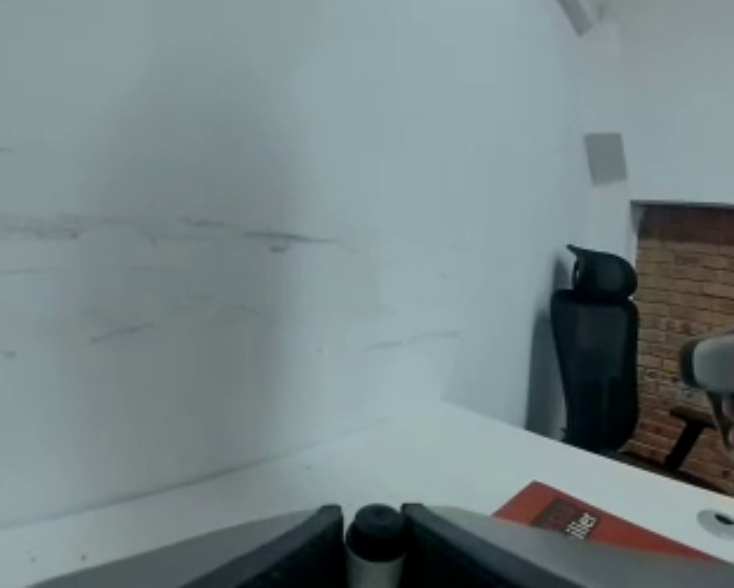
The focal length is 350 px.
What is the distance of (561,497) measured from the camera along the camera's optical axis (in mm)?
304

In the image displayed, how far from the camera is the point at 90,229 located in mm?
275

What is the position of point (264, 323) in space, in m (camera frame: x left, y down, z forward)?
(0.120, 0.033, 0.405)

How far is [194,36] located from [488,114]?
0.597 metres

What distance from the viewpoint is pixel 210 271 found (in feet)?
1.174

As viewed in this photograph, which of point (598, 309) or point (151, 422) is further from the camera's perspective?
point (598, 309)

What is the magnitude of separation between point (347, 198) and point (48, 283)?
35.5 centimetres

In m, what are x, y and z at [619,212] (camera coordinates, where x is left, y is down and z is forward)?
(-1.027, -0.354, 1.278)

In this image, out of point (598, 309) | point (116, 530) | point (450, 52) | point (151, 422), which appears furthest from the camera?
point (598, 309)

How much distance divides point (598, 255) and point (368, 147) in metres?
0.947

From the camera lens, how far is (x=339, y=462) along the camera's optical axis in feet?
1.398

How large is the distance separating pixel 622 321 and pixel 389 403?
3.247ft

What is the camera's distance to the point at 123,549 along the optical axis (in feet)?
0.748

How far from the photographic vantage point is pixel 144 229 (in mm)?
310

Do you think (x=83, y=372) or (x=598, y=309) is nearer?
(x=83, y=372)

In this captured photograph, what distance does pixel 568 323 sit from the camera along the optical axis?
0.941 meters

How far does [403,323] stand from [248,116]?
372 mm

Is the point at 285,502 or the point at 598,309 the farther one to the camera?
the point at 598,309

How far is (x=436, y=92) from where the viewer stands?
1.927 ft

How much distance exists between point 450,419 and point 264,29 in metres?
0.636

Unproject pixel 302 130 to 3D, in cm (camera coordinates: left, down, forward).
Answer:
(7.8, -20.2, 41.9)

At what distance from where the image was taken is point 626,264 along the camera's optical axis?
1.073 metres

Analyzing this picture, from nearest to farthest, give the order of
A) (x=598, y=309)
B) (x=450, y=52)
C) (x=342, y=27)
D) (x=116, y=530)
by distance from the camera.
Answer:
(x=116, y=530) → (x=342, y=27) → (x=450, y=52) → (x=598, y=309)
